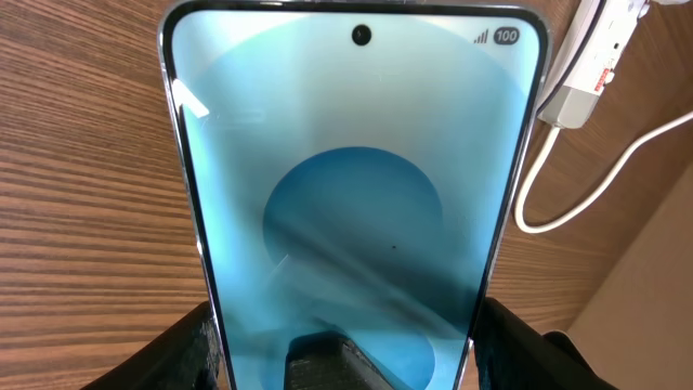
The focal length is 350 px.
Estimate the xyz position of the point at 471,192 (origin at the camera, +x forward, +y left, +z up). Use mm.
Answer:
(80, -28, 1)

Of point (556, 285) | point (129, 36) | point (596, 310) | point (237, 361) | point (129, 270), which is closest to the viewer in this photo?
point (237, 361)

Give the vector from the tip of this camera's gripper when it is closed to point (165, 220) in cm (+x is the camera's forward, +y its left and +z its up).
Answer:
(10.5, 10.4, 2.0)

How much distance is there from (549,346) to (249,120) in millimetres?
75

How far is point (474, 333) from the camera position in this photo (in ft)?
0.307

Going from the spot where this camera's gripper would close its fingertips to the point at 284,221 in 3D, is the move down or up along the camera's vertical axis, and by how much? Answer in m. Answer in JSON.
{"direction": "up", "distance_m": 0.028}

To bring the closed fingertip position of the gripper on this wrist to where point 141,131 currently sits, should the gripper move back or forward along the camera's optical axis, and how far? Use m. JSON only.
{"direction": "forward", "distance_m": 0.080}

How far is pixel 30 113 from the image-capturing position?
0.152 metres

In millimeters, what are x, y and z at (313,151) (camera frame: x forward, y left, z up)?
(78, 8, 10)

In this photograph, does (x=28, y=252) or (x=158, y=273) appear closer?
(x=28, y=252)

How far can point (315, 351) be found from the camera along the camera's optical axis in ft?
0.311

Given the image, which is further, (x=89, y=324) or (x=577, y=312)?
(x=577, y=312)

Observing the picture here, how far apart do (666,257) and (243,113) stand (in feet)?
2.360

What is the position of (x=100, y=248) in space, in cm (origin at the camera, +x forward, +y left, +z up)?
(19.1, 13.6, -2.9)

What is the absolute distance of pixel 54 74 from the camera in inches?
5.89

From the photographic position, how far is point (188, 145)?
7.6 centimetres

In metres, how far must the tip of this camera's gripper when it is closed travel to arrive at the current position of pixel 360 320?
0.005

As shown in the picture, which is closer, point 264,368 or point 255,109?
point 255,109

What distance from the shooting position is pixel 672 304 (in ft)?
1.751

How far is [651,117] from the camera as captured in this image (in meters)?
0.424

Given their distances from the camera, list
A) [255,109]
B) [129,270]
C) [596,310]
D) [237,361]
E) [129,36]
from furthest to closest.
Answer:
[596,310]
[129,270]
[129,36]
[237,361]
[255,109]

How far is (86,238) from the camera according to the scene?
0.185 meters

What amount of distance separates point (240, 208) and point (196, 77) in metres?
0.030

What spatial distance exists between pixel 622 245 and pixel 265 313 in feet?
2.224

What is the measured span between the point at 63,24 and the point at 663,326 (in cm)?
77.2

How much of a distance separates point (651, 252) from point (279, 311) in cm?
70.0

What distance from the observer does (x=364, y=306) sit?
0.303 ft
